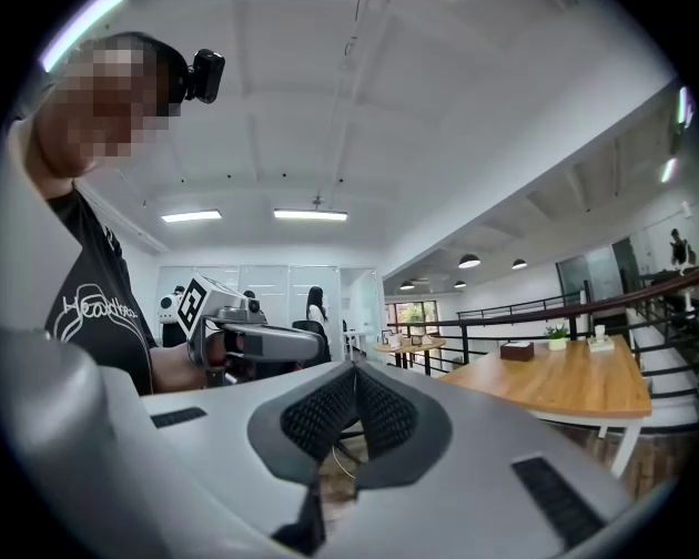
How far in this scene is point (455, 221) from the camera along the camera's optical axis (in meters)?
2.053

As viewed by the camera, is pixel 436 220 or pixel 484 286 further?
pixel 484 286

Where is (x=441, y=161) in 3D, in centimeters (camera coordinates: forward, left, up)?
(218.6, -148.0, 192.9)

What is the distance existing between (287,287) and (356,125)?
132.34 inches

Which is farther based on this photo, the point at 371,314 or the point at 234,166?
the point at 371,314

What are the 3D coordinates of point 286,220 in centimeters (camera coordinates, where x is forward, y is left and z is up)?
(387.8, 154.9, 146.4)

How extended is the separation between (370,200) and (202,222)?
14.012ft

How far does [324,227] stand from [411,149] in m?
2.602

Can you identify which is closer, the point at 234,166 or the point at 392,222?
the point at 234,166

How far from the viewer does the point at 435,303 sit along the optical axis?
25.322 feet

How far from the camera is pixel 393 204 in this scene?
3645 mm

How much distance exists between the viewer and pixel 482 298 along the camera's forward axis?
6808 mm

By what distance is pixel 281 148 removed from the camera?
7.658 ft

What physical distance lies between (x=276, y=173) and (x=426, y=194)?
9.322 feet

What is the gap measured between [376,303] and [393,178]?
2904 mm

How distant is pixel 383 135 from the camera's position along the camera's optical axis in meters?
2.274

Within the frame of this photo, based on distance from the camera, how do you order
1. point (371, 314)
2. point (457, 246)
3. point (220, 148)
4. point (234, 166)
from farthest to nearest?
point (457, 246)
point (371, 314)
point (234, 166)
point (220, 148)

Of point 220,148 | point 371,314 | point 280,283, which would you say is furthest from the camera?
point 371,314

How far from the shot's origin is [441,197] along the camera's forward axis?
230.8 centimetres

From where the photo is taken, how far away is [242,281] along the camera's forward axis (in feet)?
11.151

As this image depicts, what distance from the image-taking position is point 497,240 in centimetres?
489.7

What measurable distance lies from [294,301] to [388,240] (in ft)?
8.848

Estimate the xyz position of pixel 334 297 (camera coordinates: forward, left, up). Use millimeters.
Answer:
(3819, 344, -422)
